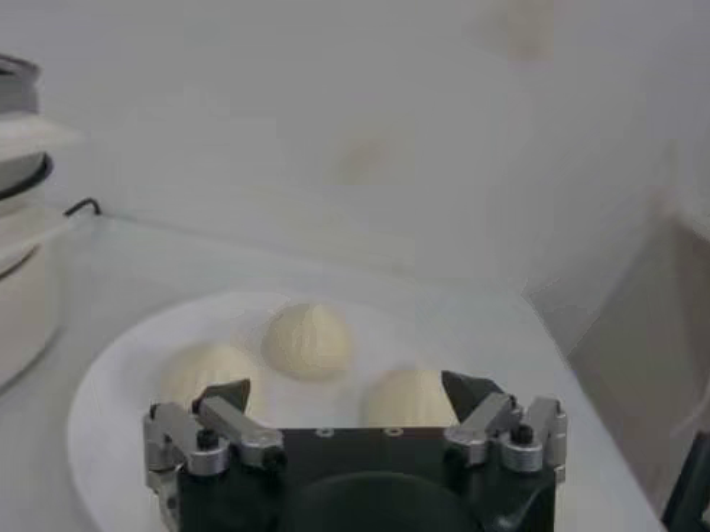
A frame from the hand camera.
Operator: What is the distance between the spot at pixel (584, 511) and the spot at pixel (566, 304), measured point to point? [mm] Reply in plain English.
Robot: It's about 343 millimetres.
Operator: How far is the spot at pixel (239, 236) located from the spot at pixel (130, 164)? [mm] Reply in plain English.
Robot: Estimated: 169 millimetres.
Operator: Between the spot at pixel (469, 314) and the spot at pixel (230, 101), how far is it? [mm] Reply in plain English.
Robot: Straight line: 400 millimetres.
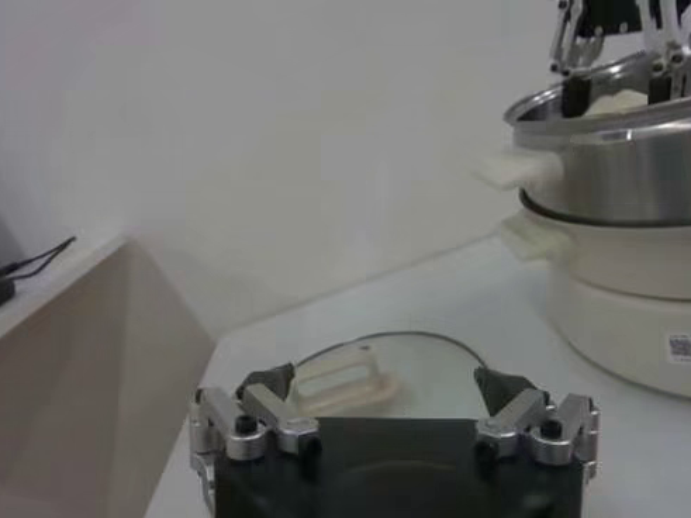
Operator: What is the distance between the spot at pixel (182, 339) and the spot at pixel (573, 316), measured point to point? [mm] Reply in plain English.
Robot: It's about 588 millimetres.
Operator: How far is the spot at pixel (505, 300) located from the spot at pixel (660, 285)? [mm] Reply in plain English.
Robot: Estimated: 243 millimetres.
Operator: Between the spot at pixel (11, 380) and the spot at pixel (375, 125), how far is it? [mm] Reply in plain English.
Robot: Straight line: 696 millimetres.
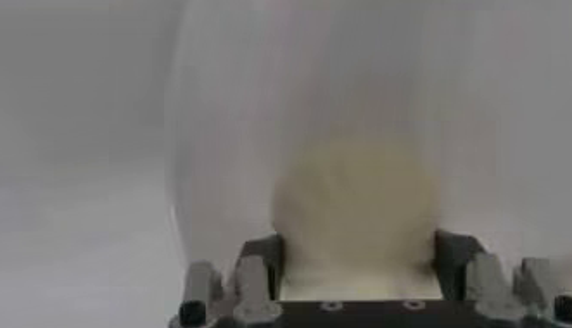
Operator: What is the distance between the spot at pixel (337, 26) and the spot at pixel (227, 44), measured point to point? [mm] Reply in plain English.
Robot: It's about 46 millimetres.
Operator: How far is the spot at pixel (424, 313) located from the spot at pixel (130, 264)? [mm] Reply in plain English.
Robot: Estimated: 149 millimetres.
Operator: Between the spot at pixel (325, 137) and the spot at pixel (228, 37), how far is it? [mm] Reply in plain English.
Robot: Straight line: 58 millimetres.
